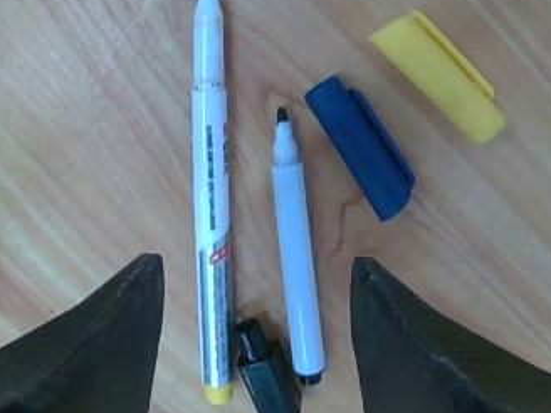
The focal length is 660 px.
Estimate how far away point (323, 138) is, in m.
0.188
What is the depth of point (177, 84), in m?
0.189
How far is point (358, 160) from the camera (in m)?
0.180
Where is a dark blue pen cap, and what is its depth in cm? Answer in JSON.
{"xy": [378, 168], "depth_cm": 17.9}
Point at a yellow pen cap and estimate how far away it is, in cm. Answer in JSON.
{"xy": [420, 51], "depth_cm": 16.9}
